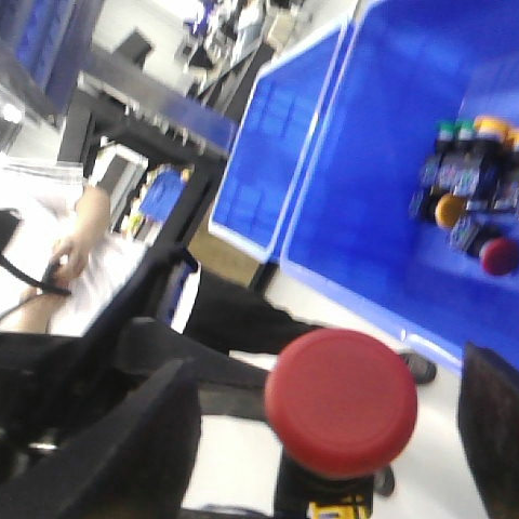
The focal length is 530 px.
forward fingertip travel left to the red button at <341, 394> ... 1.3 centimetres.
